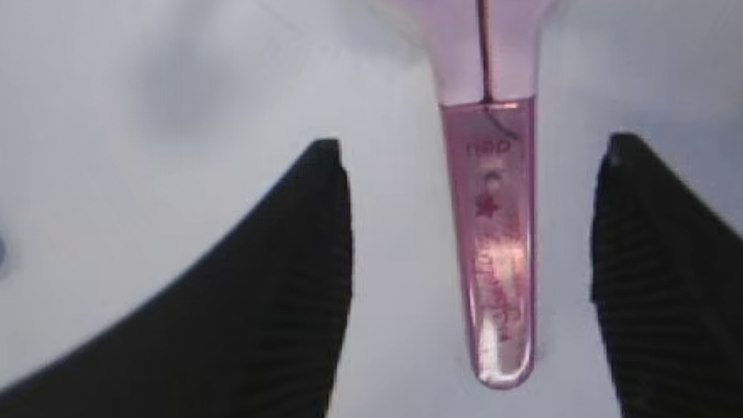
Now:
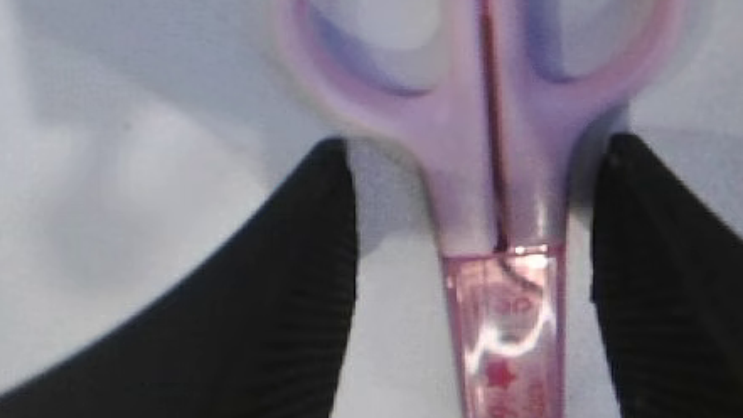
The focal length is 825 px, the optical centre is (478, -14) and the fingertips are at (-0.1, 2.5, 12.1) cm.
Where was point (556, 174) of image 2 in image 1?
[529, 43]
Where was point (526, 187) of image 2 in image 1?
[506, 53]
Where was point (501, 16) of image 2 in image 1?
out of view
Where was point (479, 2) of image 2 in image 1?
out of view
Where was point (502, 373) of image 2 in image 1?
[488, 204]
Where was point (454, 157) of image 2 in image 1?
[451, 28]
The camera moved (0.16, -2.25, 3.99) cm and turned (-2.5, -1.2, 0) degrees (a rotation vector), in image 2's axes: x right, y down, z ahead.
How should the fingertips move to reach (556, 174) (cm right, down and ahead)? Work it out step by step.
In image 1: (529, 43)
Lens distortion: small
Corrected for the turn = (529, 43) rotated by (2.5, 1.2, 0) degrees = (546, 7)
Shift in y = 7 - 174 = -167 px
Pixels from centre = 7 - (-14) = 21 px
Depth = (focal length * move down - pixels from centre * move ahead) / shift = (825 * (-2.25) - 21 * 3.99) / (-167) = (-1856.25 - 83.79) / (-167) = -1940.04 / (-167) = 11.6 cm
Right of the camera = (x - centre x) * depth / focal length = (556 - 478) * 11.6 / 825 = 1.1 cm
Down from the camera = (y - centre y) * depth / focal length = (174 - (-14)) * 11.6 / 825 = 2.6 cm
From the fingertips = (right, down, depth) - fingertips = (1.1, 2.6, 11.6) - (-0.1, 2.5, 12.1) = (1.2, 0.1, -0.5) cm
Between the fingers? yes
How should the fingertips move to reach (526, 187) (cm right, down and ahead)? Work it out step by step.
In image 1: (506, 53)
Lens distortion: small
Corrected for the turn = (506, 53) rotated by (2.5, 1.2, 0) degrees = (523, 17)
Shift in y = 17 - 187 = -170 px
Pixels from centre = 17 - (-14) = 31 px
Depth = (focal length * move down - pixels from centre * move ahead) / shift = (825 * (-2.25) - 31 * 3.99) / (-170) = (-1856.25 - 123.69) / (-170) = -1979.94 / (-170) = 11.6 cm
Right of the camera = (x - centre x) * depth / focal length = (526 - 478) * 11.6 / 825 = 0.7 cm
Down from the camera = (y - centre y) * depth / focal length = (187 - (-14)) * 11.6 / 825 = 2.8 cm
From the fingertips = (right, down, depth) - fingertips = (0.7, 2.8, 11.6) - (-0.1, 2.5, 12.1) = (0.8, 0.3, -0.5) cm
Between the fingers? yes
